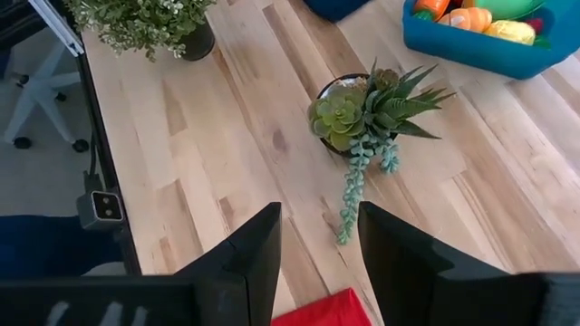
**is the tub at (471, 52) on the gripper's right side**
Yep

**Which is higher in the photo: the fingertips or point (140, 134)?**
Point (140, 134)

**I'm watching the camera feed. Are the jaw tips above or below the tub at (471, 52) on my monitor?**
Below

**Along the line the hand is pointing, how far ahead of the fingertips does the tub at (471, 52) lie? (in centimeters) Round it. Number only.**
29

